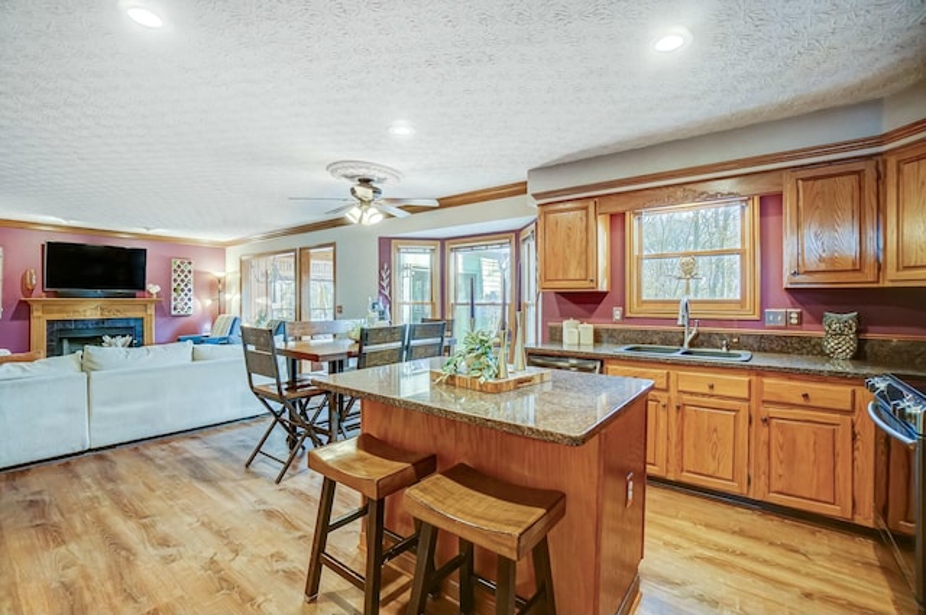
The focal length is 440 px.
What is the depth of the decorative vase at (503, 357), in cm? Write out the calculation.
Edge pixels: (503, 329), (502, 379)
Physical size ≈ 21.7 cm
Apparent size = √((503 − 502)² + (379 − 329)²) = 50 px
Distance from the camera = focal length × physical size / apparent size = 440 × 21.7 / 50 = 191.0 cm
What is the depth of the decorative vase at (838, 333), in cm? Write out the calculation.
Edge pixels: (840, 313), (840, 360)
Physical size ≈ 29.7 cm
Apparent size = 360 − 313 = 47 px
Distance from the camera = focal length × physical size / apparent size = 440 × 29.7 / 47 = 278.0 cm
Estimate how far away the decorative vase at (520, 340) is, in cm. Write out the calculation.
Edge pixels: (520, 310), (520, 370)
Physical size ≈ 27.2 cm
Apparent size = 370 − 310 = 60 px
Distance from the camera = focal length × physical size / apparent size = 440 × 27.2 / 60 = 199.5 cm
